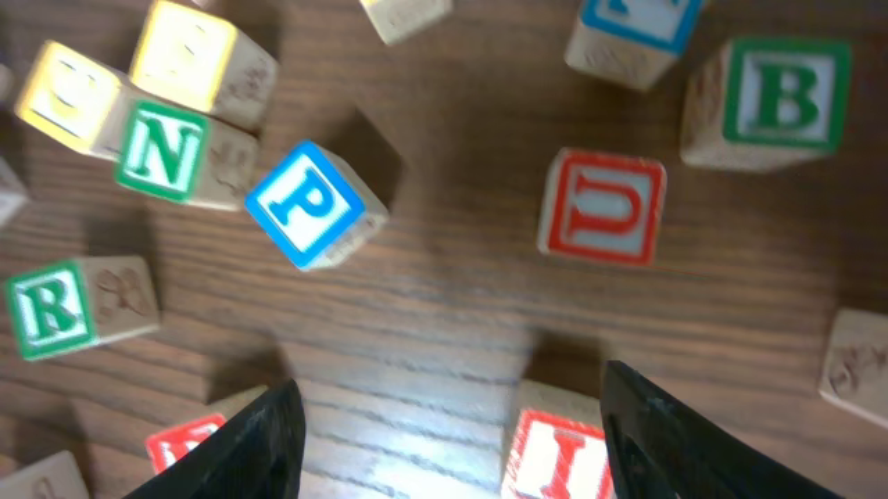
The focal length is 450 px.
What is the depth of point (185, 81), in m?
0.145
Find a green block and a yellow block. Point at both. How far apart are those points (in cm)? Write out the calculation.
Green block: pixel (47, 298), depth: about 15.2 cm
Yellow block: pixel (186, 42), depth: about 14.5 cm
Difference in the image plane: about 9.9 cm
Depth difference = 15.2 - 14.5 = 0.7 cm
Straight-line distance = sqrt(difference in the image plane^2 + depth difference^2) = sqrt(9.9^2 + 0.7^2) = 9.9 cm
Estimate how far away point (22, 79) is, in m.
0.188
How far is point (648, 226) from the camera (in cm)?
12.7
